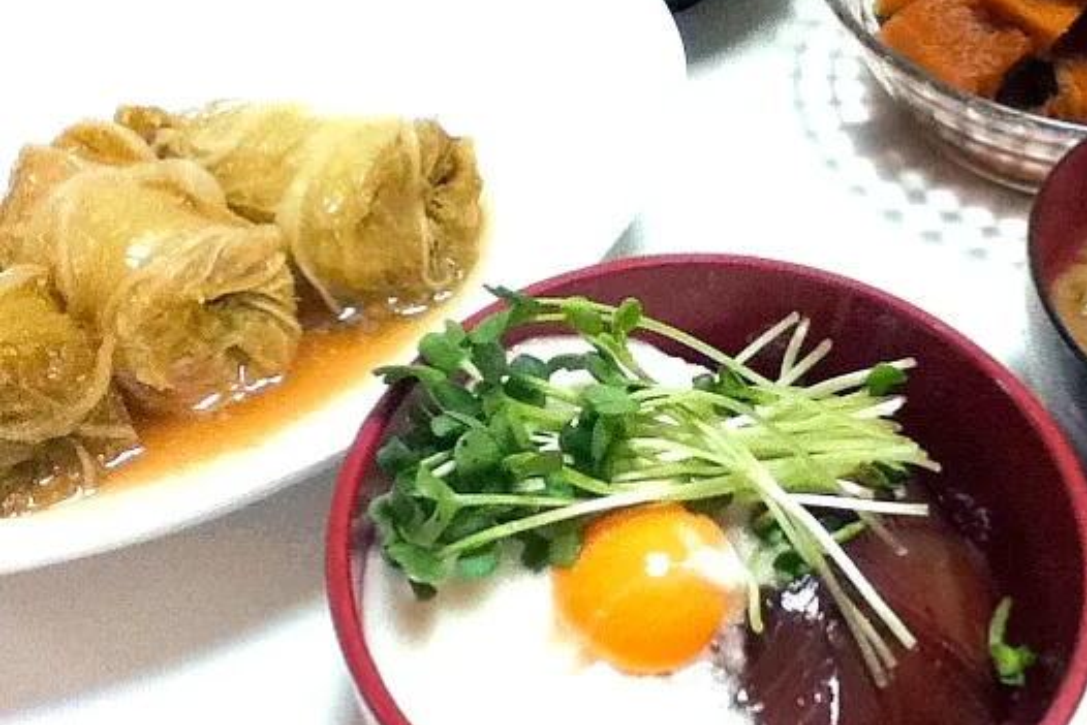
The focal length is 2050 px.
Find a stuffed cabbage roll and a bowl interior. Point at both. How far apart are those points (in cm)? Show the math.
Stuffed cabbage roll: pixel (339, 195), depth ≈ 46.1 cm
Bowl interior: pixel (937, 418), depth ≈ 39.8 cm
Difference across the image ≈ 13.6 cm
Depth difference = 46.1 - 39.8 = 6.3 cm
Straight-line distance = √(difference across the image² + depth difference²) = √(13.6² + 6.3²) = 15.0 cm
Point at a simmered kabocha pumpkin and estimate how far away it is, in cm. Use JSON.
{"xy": [955, 38], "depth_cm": 49.1}
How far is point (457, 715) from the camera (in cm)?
35.7
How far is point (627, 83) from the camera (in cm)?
50.2
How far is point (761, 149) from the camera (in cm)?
52.8
